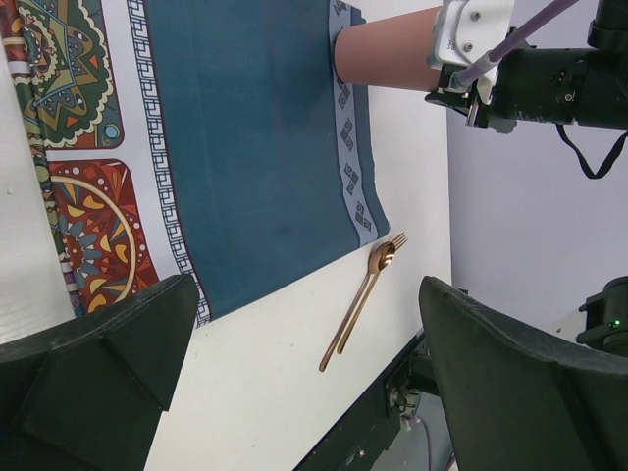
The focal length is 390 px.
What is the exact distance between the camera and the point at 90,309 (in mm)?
237

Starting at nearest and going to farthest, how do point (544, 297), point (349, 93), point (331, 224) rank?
1. point (331, 224)
2. point (349, 93)
3. point (544, 297)

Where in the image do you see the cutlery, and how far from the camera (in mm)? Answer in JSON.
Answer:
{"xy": [361, 306], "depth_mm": 530}

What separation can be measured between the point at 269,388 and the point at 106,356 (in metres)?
0.329

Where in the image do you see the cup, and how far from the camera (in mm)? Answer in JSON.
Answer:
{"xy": [383, 54], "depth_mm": 399}

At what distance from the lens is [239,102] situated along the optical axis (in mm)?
338

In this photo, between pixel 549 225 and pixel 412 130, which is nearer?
pixel 412 130

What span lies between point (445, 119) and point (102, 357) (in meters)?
0.789

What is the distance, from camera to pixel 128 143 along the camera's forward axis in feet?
0.855

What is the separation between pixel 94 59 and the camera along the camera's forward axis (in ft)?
0.783

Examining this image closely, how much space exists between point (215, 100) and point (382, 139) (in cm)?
29.8

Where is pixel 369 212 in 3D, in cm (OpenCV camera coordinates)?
(6.8, -3.5, 51.2)

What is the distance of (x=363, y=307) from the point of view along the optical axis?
1.774 feet

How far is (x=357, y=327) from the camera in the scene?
1.743ft

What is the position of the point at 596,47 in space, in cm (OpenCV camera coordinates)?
(19.2, -13.3, 26.3)

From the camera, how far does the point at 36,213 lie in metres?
0.222

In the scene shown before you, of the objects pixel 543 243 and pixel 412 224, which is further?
pixel 543 243

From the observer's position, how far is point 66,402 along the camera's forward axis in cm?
7.6

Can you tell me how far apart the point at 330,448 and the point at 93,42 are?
1.619 ft
